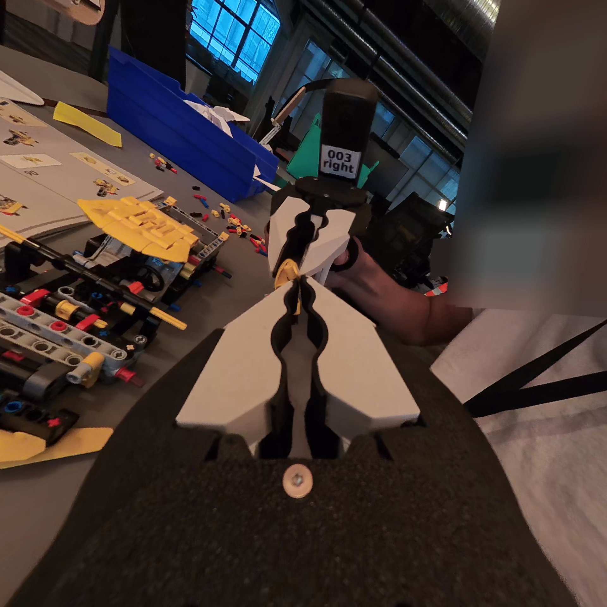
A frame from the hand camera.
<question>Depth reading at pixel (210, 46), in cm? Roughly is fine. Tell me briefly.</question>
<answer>I'd say 488 cm.</answer>
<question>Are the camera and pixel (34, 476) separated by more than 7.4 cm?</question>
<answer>yes</answer>
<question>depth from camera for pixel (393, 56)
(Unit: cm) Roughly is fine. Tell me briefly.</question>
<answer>The depth is 446 cm.</answer>
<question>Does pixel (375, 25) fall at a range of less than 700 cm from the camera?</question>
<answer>yes</answer>
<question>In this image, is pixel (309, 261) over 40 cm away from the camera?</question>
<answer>no</answer>
